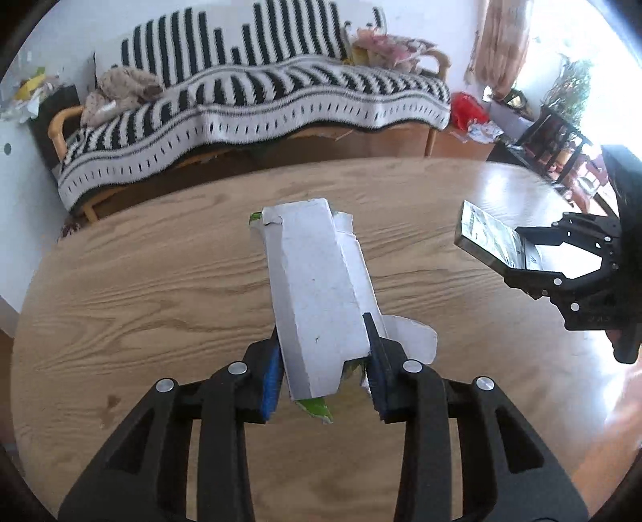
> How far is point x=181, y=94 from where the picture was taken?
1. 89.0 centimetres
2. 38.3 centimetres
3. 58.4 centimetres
3.
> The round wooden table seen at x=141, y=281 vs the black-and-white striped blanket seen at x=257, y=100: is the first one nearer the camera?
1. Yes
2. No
1.
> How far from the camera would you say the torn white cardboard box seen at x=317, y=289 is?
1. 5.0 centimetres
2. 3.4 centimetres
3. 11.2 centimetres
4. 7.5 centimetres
3.
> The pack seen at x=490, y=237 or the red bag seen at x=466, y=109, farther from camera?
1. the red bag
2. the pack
1.
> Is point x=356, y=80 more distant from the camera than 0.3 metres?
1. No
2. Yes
2.
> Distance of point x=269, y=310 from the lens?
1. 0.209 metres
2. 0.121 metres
1.
